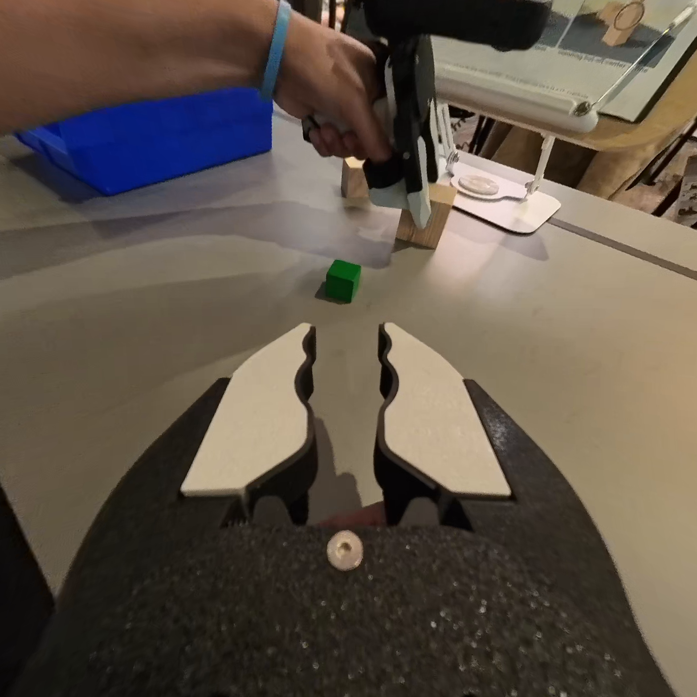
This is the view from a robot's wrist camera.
**Question:** Tell me which of pixel (x=436, y=73) and pixel (x=179, y=361) sits nearer to the lens.
**Answer:** Pixel (x=179, y=361).

**Question:** What's the distance to pixel (x=37, y=456) from the camera position? Roughly is fine.
**Answer:** 16 cm.

**Question:** Is pixel (x=310, y=390) nearer than 5.6 cm to the camera or not? Reply YES or NO.
**Answer:** NO.

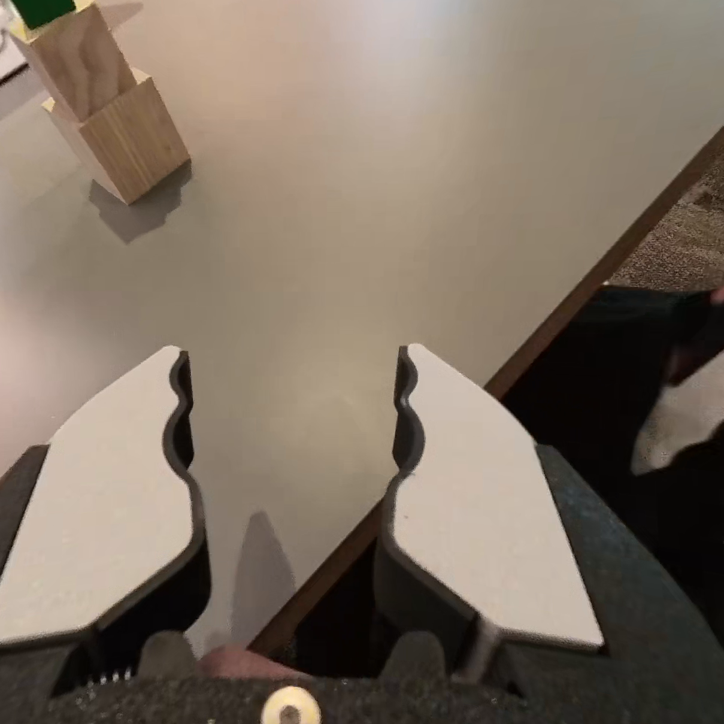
**Question:** Tell me which of pixel (x=207, y=26) and pixel (x=291, y=375) sits nearer to the lens.
**Answer:** Pixel (x=291, y=375).

**Question:** What's the distance to pixel (x=335, y=153) from the camera position? Roughly is fine.
**Answer:** 28 cm.

**Question:** Is pixel (x=134, y=355) nearer than 10 cm to the camera or not? Reply YES or NO.
**Answer:** NO.

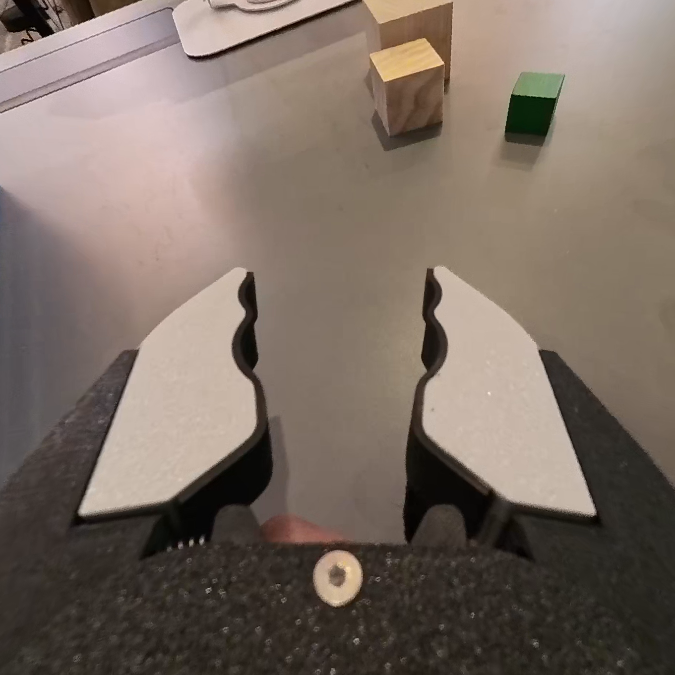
**Question:** Tell me which of pixel (x=345, y=2) and pixel (x=172, y=367) sits nearer to the lens.
**Answer:** Pixel (x=172, y=367).

**Question:** What's the distance to pixel (x=392, y=413) from the camera position? Roughly is fine.
**Answer:** 17 cm.

**Question:** Is pixel (x=515, y=214) nearer than 9 cm to the camera or not? Reply YES or NO.
**Answer:** NO.

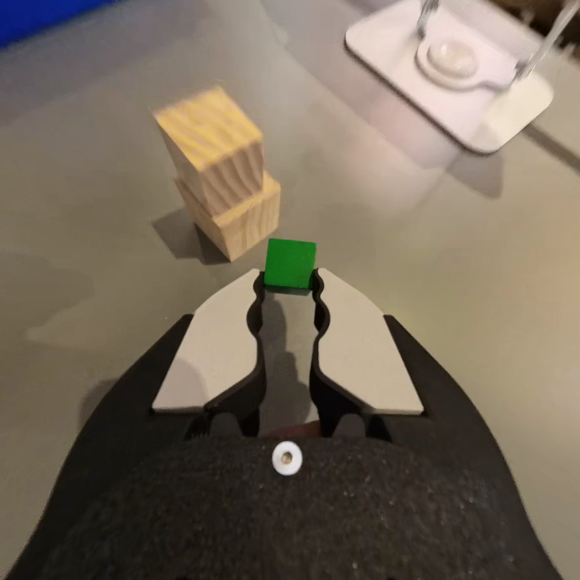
**Question:** Tell me which of pixel (x=391, y=134) and pixel (x=216, y=450) sits nearer to the lens.
**Answer:** Pixel (x=216, y=450).

**Question:** What's the distance to pixel (x=336, y=188) from the camera position? Roughly is fine.
**Answer:** 23 cm.

**Question:** Is pixel (x=235, y=220) nearer than 40 cm to the camera or not? Reply YES or NO.
**Answer:** YES.

